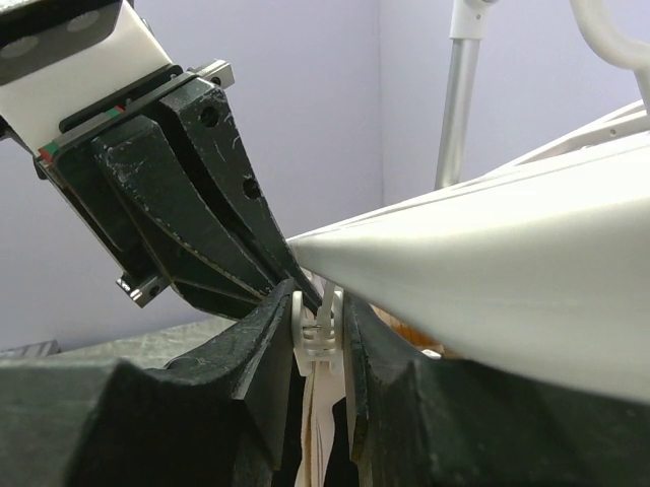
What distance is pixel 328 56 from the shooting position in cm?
74.5

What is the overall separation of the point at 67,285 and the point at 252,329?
32.61 inches

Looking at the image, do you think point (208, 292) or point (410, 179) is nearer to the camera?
point (208, 292)

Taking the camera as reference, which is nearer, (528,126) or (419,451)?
(419,451)

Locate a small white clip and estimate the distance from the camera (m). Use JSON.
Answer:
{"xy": [316, 340], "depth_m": 0.130}

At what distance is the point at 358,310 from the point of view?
109mm

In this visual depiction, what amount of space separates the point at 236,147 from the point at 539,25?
42.6 cm

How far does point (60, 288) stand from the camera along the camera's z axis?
0.758 meters

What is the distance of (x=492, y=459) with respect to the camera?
29mm

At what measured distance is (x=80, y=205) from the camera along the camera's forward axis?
0.470ft

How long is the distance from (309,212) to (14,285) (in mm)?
573

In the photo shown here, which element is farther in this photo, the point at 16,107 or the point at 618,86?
the point at 618,86

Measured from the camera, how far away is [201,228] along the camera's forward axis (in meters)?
0.149

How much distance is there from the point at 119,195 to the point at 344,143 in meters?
0.711

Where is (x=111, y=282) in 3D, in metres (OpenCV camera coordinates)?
(-0.437, 0.081, 0.782)

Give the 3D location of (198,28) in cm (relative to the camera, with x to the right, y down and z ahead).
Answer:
(-22.5, -35.6, 66.2)

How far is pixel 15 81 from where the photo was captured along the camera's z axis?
11.9cm

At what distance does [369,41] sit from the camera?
75.6 centimetres
